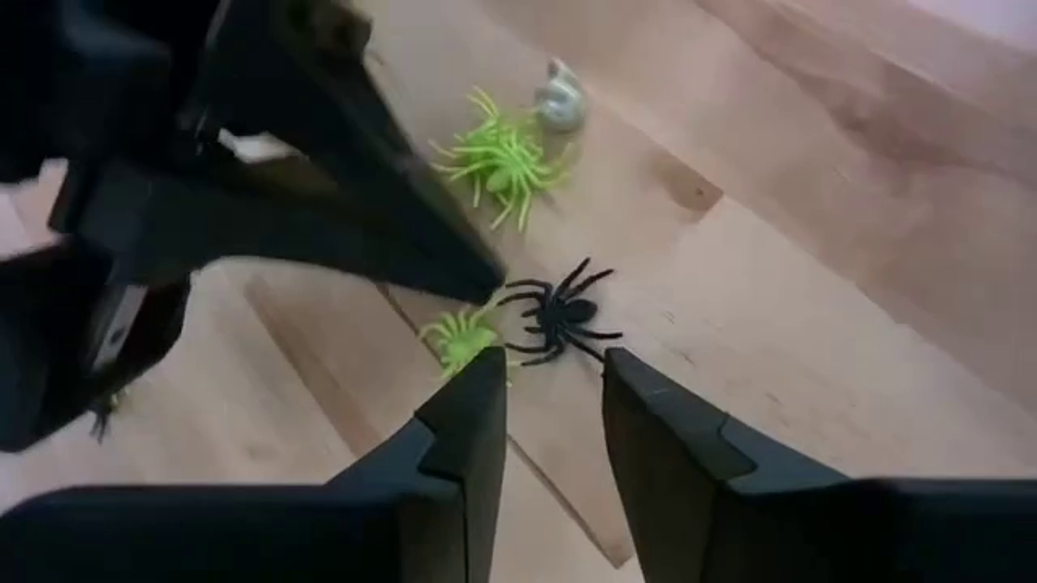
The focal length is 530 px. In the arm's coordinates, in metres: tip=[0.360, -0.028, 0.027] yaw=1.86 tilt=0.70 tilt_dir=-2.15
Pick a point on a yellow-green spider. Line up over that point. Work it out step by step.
Yellow-green spider: at (465, 337)
Where the gripper would land: (611, 373)
Gap right in the image: about -0.042 m
Gap up in the image: about 0.010 m
Image right, in the arm's axes = (cos(yaw), sin(yaw)) = (cos(1.86), sin(1.86)) = (-0.285, 0.958)
Image up, in the arm's axes = (-sin(yaw), cos(yaw)) = (-0.958, -0.285)
Move = gap right * image right + gap up * image up = -0.042 * (-0.285, 0.958) + 0.010 * (-0.958, -0.285) = (0.002, -0.043) m
Goal = tip + move = (0.360, -0.028) + (0.002, -0.043) = (0.362, -0.071) m
Distance to move = sqrt(0.002^2 + (-0.043)^2) = 0.043 m
Lined up before the move (within 0.02 m)? 0.043 >= 0.02, so no
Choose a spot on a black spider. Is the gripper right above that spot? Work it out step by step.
Black spider: at (558, 311)
Where the gripper would land: (611, 373)
Gap right in the image: about -0.014 m
Gap up in the image: about 0.017 m
Image right, in the arm's axes = (cos(yaw), sin(yaw)) = (cos(1.86), sin(1.86)) = (-0.285, 0.958)
Image up, in the arm's axes = (-sin(yaw), cos(yaw)) = (-0.958, -0.285)
Move = gap right * image right + gap up * image up = -0.014 * (-0.285, 0.958) + 0.017 * (-0.958, -0.285) = (-0.012, -0.018) m
Goal = tip + move = (0.360, -0.028) + (-0.012, -0.018) = (0.348, -0.046) m
Distance to move = sqrt((-0.012)^2 + (-0.018)^2) = 0.022 m
Lined up (within 0.02 m)? 0.022 >= 0.02, so no
